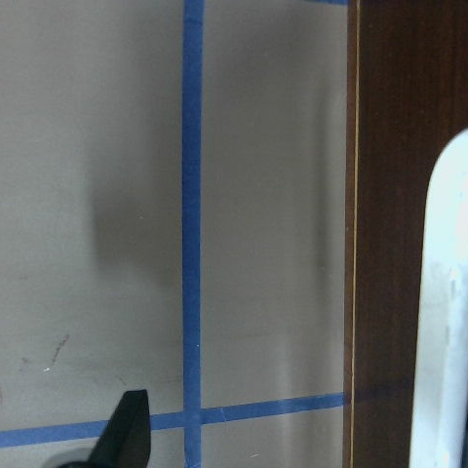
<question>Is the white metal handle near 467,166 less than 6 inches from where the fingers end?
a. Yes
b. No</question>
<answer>a</answer>
